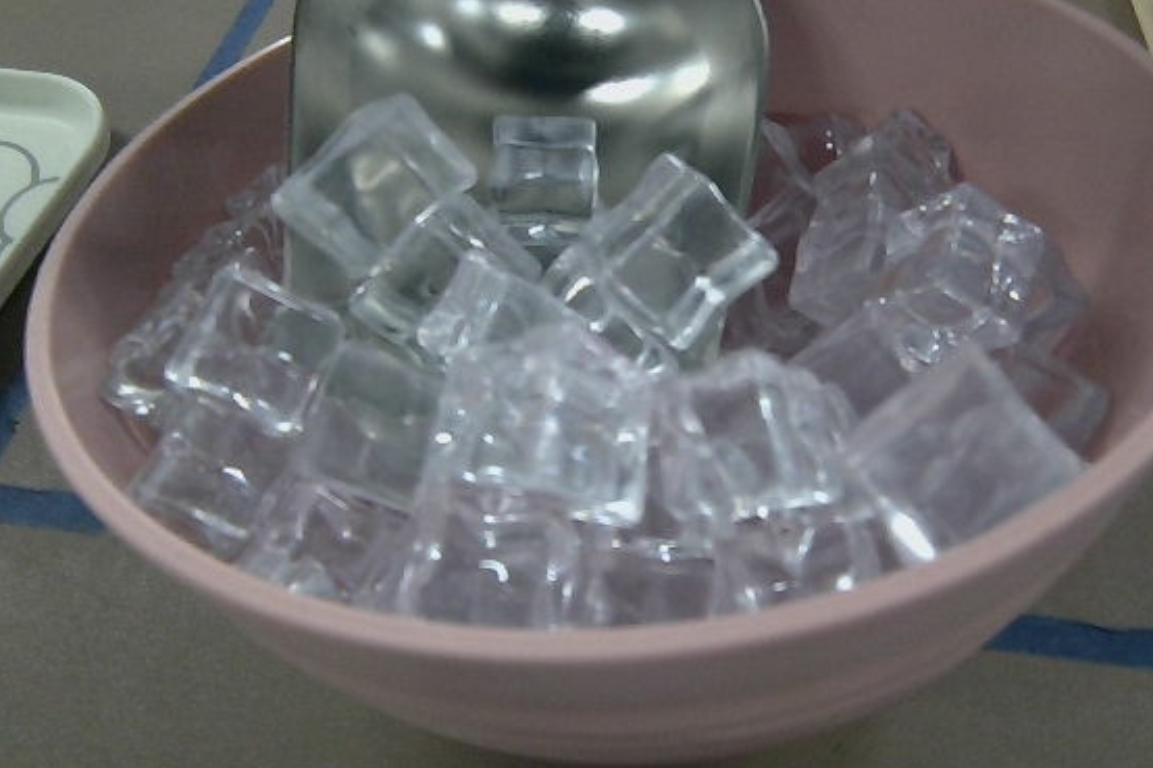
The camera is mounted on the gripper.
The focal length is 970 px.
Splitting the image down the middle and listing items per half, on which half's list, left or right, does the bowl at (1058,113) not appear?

Left

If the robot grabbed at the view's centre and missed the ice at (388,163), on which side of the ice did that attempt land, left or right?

Right

